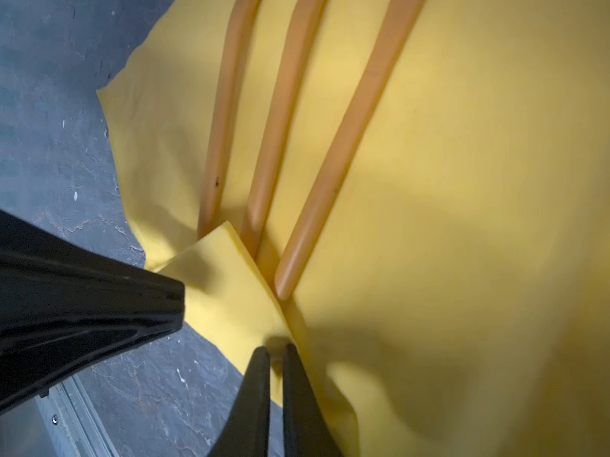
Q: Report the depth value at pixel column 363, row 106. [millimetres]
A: 75 millimetres
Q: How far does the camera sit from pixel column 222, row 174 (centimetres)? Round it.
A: 11 centimetres
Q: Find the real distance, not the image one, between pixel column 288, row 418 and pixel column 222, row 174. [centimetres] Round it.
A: 8 centimetres
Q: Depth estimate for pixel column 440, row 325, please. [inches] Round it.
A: 3 inches
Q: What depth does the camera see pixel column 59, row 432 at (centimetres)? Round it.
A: 25 centimetres
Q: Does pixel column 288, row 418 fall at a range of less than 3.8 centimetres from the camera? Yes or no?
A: no
